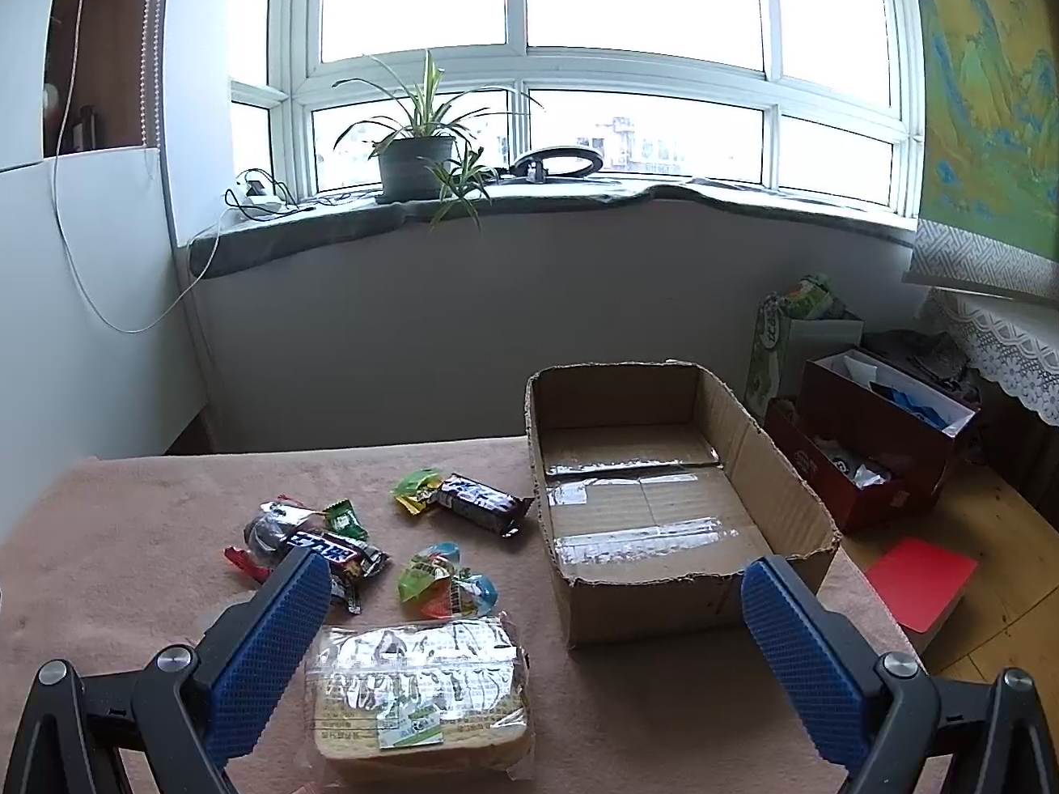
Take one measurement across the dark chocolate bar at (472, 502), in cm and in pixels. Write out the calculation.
Actual size ≈ 6.6 cm
Endpoints: (437, 491), (520, 519)
Size in the image = √((520 - 437)² + (519 - 491)²) = 88 px
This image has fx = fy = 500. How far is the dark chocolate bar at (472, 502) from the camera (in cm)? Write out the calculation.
Distance = focal length × actual size / size in the image = 500 × 6.6 / 88 = 37.5 cm
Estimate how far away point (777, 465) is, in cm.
32.3
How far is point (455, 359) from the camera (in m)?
0.880
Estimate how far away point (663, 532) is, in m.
0.348
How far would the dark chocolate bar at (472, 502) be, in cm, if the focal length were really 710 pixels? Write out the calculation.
Distance = focal length × actual size / size in the image = 710 × 6.6 / 88 = 53.2 cm
